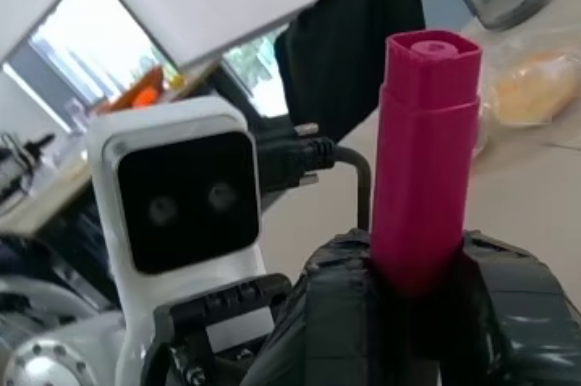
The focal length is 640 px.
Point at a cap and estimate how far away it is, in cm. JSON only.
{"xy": [428, 160], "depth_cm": 7.7}
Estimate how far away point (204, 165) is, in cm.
18.9
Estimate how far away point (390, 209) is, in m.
0.082
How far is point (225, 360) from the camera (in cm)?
17.2
